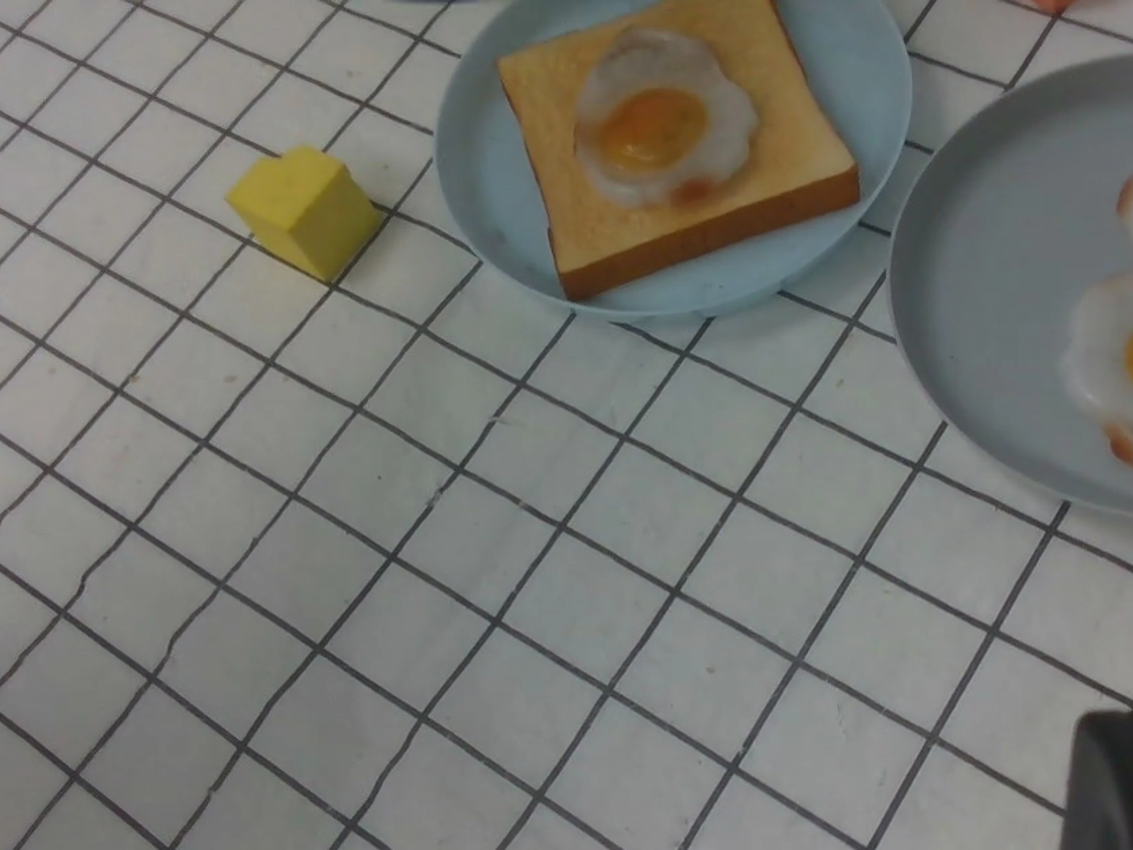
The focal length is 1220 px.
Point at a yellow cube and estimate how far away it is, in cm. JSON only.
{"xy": [306, 211], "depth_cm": 46.9}
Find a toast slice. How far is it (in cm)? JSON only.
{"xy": [618, 244], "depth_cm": 45.4}
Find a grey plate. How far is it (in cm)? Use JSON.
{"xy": [1008, 238], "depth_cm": 44.7}
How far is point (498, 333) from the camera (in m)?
0.472
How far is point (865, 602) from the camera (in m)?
0.401
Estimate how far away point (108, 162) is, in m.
0.544
